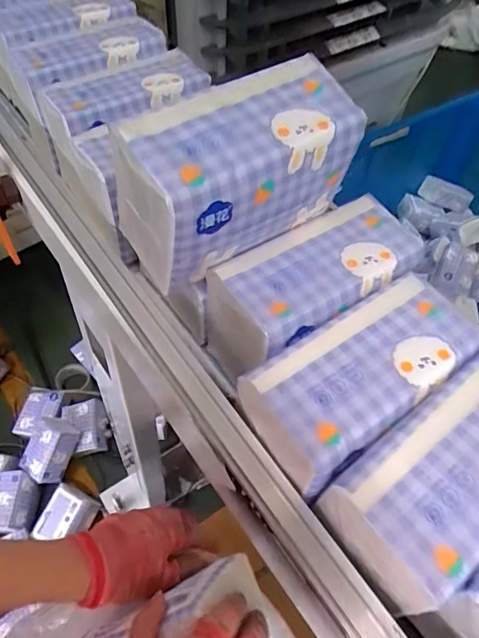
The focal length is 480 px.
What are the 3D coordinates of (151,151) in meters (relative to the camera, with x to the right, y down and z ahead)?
(-0.039, -0.074, 0.211)

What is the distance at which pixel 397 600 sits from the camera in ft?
0.668

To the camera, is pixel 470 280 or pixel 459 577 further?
pixel 470 280

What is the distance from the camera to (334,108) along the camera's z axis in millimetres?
243

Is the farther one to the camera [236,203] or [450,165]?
[450,165]

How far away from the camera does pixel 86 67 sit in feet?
1.229

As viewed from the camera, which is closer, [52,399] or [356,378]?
[356,378]

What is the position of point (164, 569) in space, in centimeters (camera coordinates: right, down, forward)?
(-5.7, 18.9, 36.1)

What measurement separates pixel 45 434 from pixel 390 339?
1.004 meters

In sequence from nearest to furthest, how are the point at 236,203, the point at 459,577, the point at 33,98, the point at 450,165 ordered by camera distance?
the point at 459,577 < the point at 236,203 < the point at 33,98 < the point at 450,165

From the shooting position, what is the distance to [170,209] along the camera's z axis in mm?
203

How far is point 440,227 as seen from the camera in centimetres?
130.4

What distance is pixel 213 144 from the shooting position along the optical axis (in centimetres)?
22.1

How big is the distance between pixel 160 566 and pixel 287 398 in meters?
0.221

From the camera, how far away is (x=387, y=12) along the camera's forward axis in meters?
0.899

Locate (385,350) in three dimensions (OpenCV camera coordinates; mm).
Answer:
(73, 16, 240)

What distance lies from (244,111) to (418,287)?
0.131 metres

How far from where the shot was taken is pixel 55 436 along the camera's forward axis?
1.062m

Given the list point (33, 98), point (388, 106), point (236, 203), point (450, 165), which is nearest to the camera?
point (236, 203)

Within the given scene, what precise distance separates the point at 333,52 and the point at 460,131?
0.491 meters

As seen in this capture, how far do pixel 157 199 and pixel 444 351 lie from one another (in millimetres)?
158

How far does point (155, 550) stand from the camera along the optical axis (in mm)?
365

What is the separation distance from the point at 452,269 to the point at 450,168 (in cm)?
30.7
